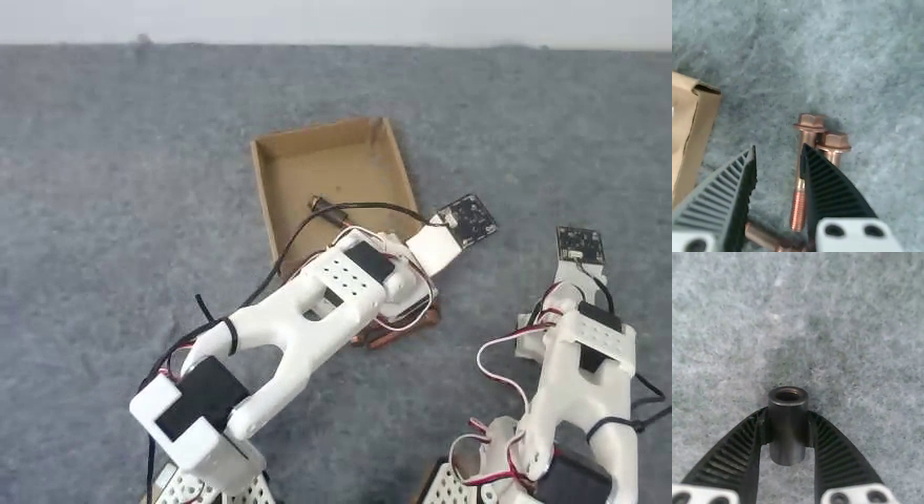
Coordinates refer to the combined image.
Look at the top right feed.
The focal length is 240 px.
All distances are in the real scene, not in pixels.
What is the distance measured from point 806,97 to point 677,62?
87 mm

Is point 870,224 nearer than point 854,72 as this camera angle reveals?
Yes

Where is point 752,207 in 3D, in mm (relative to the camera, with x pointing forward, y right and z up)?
(157, -30, -55)

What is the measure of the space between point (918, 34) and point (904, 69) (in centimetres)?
2.1

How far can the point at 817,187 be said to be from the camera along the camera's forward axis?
0.324 feet

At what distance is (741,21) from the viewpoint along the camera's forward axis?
148 mm

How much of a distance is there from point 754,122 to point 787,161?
0.03 m

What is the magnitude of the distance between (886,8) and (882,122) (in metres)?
0.07

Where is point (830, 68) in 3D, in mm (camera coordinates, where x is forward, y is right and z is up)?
(148, 20, 36)

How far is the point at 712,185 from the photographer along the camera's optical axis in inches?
3.86

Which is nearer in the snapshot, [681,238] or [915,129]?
[681,238]

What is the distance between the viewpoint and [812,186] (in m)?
0.10

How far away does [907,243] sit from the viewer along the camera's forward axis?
15.5 cm

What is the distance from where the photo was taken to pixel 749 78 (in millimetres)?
150

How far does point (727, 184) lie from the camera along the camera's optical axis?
99 mm

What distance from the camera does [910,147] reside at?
0.491 ft
